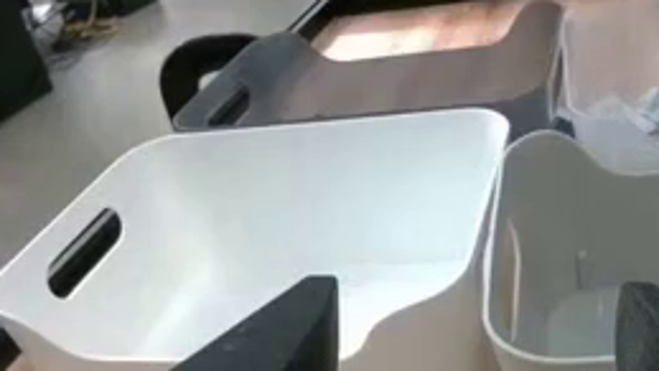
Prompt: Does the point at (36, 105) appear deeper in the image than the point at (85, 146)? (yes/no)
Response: yes

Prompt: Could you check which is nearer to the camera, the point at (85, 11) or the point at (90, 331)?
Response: the point at (90, 331)

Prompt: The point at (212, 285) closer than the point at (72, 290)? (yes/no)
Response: no

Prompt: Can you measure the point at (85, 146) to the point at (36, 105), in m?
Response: 0.71 metres

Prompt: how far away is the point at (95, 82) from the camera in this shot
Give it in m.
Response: 3.83 metres

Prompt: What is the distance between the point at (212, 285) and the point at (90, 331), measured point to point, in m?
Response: 0.08 metres

